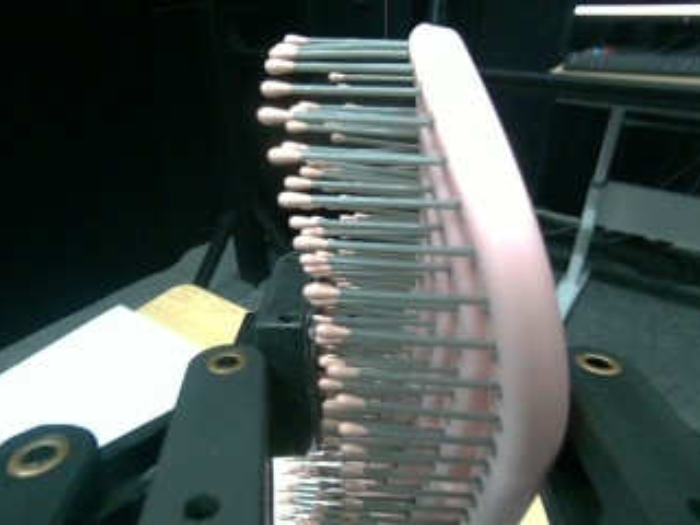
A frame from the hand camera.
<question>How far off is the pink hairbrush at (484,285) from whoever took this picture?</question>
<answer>~6.0 cm</answer>
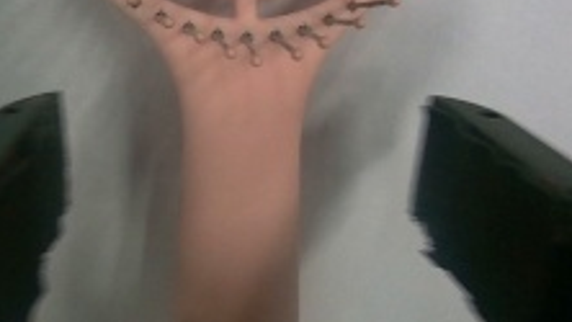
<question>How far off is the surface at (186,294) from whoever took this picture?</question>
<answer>~9.5 cm</answer>
